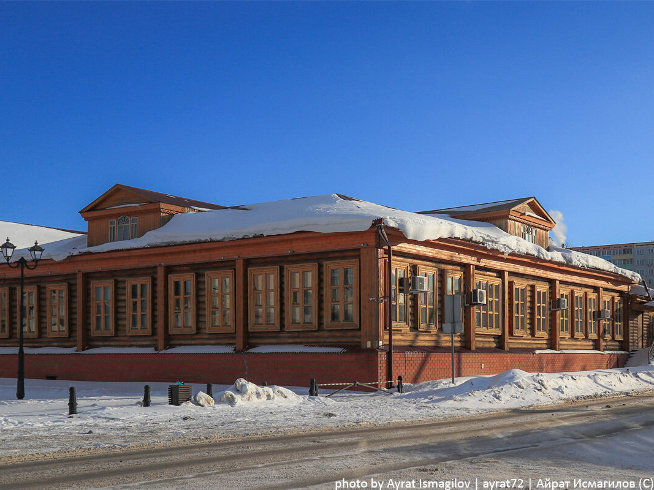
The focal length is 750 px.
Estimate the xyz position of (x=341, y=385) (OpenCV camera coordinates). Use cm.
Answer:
(45, 453, 2409)

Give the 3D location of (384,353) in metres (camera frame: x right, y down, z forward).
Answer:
(1.84, 3.48, 23.97)

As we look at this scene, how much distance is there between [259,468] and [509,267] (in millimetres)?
23307

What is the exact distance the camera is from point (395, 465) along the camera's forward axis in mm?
10538

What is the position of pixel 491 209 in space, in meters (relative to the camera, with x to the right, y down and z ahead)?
(7.82, -1.70, 35.62)

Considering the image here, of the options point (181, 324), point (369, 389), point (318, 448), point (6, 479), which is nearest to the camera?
point (6, 479)

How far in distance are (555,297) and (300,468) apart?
2743 centimetres

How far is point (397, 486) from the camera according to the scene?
908cm

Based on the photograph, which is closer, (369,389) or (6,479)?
(6,479)

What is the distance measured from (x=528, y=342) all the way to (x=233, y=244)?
14.5 m

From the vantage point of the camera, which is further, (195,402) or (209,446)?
(195,402)

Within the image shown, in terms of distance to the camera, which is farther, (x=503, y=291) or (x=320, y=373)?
(x=503, y=291)

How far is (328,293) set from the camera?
25613 millimetres

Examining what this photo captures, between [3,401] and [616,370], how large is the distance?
24464 mm

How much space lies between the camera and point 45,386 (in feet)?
97.5

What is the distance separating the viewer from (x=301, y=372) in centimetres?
2533

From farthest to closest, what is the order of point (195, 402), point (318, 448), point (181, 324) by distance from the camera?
point (181, 324) > point (195, 402) > point (318, 448)

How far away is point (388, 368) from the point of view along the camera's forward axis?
24.2 meters

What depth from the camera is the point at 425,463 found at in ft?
35.0

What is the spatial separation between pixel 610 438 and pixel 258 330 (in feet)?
51.1

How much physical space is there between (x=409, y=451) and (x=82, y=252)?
76.6 ft

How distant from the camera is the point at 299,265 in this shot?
1032 inches

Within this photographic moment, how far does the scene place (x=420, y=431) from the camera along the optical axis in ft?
48.2
